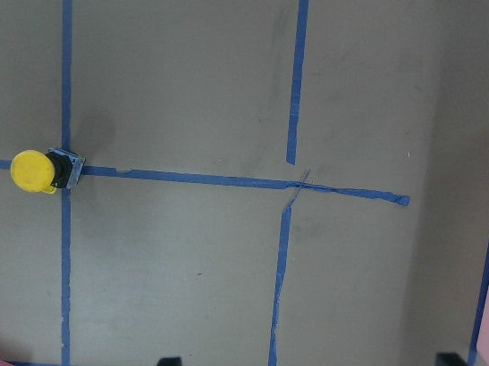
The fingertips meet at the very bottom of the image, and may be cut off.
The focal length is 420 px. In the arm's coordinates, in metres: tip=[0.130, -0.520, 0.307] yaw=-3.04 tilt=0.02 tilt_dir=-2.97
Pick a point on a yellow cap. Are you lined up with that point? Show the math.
Yellow cap: pixel (32, 167)
Where the gripper would land: (283, 239)
Offset right in the image ≈ -0.226 m
Offset up in the image ≈ 0.084 m
Image right, in the arm's axes = (cos(yaw), sin(yaw)) = (cos(-3.04), sin(-3.04)) = (-0.995, -0.101)
Image up, in the arm's axes = (-sin(yaw), cos(yaw)) = (0.101, -0.995)
Move = offset right × image right + offset up × image up = -0.226 × (-0.995, -0.101) + 0.084 × (0.101, -0.995) = (0.233, -0.061) m
Goal = tip + move = (0.130, -0.520) + (0.233, -0.061) = (0.363, -0.581) m
Length of the move = √(0.233² + (-0.061)²) = 0.241 m
Lined up (within 0.02 m)? 0.241 ≥ 0.02, so no
